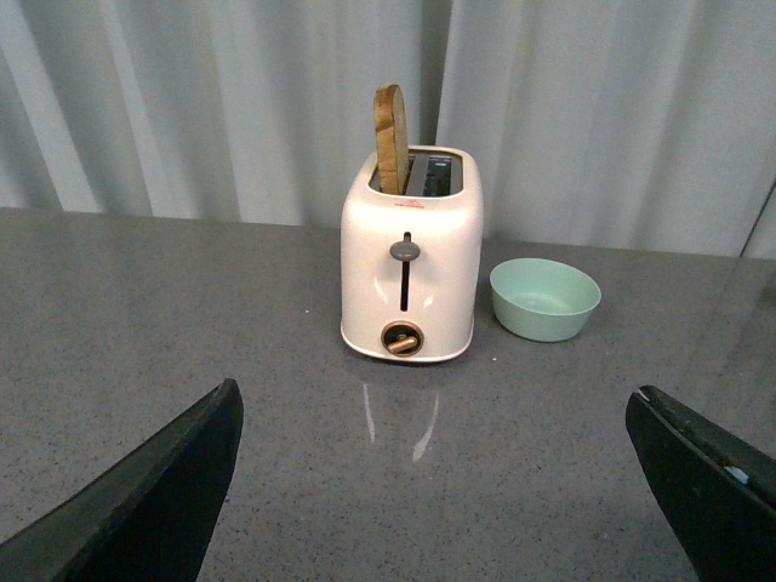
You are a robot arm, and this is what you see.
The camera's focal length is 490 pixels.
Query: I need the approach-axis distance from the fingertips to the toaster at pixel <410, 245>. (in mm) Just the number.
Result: 272
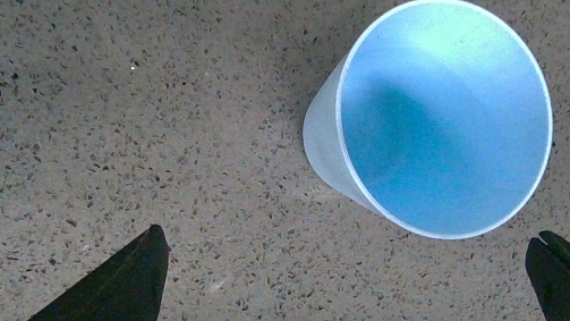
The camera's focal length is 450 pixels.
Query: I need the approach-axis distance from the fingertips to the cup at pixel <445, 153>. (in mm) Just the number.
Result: 86
